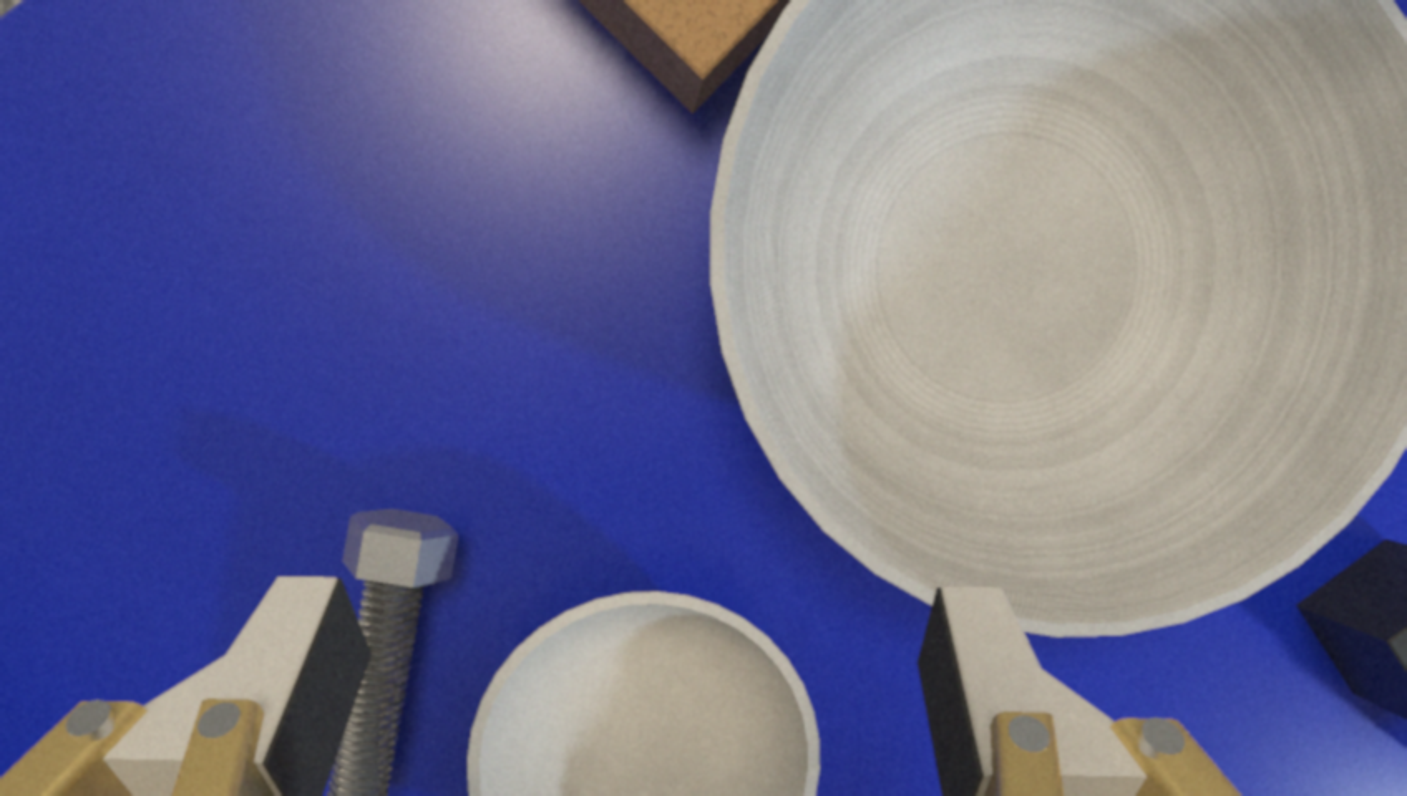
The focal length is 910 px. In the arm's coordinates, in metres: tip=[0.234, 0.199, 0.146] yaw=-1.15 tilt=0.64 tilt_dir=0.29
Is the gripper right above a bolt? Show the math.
Bolt: at (389, 627)
Going straight down, the gripper lands at: (634, 477)
Gap right in the picture: about -0.064 m
Gap up in the picture: about -0.037 m
Picture right, in the arm's axes = (cos(yaw), sin(yaw)) = (cos(-1.15), sin(-1.15)) = (0.408, -0.913)
Picture up, in the arm's axes = (-sin(yaw), cos(yaw)) = (0.913, 0.408)
Move = gap right * picture right + gap up * picture up = -0.064 * (0.408, -0.913) + (-0.037) * (0.913, 0.408) = (-0.060, 0.043) m
New position = tip + move = (0.234, 0.199) + (-0.060, 0.043) = (0.174, 0.242) m
Length of the move = sqrt((-0.060)^2 + 0.043^2) = 0.074 m
Lined up (within 0.02 m)? 0.074 >= 0.02, so no
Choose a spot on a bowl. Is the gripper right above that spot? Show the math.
Bowl: at (646, 707)
Going straight down, the gripper lands at: (634, 477)
Gap right in the picture: about 0.004 m
Gap up in the picture: about -0.067 m
Picture right, in the arm's axes = (cos(yaw), sin(yaw)) = (cos(-1.15), sin(-1.15)) = (0.408, -0.913)
Picture up, in the arm's axes = (-sin(yaw), cos(yaw)) = (0.913, 0.408)
Move = gap right * picture right + gap up * picture up = 0.004 * (0.408, -0.913) + (-0.067) * (0.913, 0.408) = (-0.060, -0.031) m
New position = tip + move = (0.234, 0.199) + (-0.060, -0.031) = (0.174, 0.168) m
Length of the move = sqrt((-0.060)^2 + (-0.031)^2) = 0.068 m
Lined up (within 0.02 m)? 0.068 >= 0.02, so no
